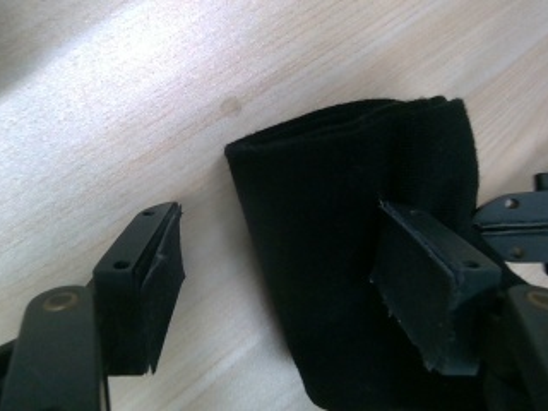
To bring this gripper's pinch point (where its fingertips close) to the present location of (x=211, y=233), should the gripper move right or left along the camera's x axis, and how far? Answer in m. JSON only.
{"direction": "left", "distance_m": 0.020}

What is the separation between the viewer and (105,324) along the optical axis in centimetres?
6.5

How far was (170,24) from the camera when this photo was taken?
0.103 meters

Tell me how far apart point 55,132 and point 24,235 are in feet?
0.096

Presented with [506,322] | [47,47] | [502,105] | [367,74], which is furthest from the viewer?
[502,105]

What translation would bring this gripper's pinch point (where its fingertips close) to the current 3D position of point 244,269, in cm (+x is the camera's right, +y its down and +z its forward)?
(-1.1, 1.4, 0.7)

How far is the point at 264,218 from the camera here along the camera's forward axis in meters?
0.097

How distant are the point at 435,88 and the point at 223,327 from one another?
4.46 inches

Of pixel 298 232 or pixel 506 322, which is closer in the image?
pixel 506 322

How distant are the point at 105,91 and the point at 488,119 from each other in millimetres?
139

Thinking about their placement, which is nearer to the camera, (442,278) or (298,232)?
(442,278)

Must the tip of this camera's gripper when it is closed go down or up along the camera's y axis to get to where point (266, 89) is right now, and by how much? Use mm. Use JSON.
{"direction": "up", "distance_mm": 43}

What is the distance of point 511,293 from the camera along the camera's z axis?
0.219ft

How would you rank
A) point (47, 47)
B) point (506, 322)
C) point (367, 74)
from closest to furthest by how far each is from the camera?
point (506, 322), point (47, 47), point (367, 74)

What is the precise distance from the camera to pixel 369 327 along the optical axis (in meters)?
0.107

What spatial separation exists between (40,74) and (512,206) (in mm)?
138

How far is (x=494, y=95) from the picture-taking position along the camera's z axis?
0.150m

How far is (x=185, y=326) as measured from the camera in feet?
0.375

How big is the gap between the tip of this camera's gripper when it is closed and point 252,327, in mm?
37

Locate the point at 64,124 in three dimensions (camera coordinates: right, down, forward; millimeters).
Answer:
(-57, -22, 96)

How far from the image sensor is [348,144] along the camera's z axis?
3.61 inches

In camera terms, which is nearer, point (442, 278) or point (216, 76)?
point (442, 278)

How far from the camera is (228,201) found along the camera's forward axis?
115 mm

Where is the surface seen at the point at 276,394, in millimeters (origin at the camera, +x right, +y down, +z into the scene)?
(1, 66, 129)

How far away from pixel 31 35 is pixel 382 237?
4.12 inches

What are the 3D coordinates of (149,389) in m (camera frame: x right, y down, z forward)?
(-0.039, 0.058, 0.112)

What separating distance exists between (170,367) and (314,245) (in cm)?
6.1
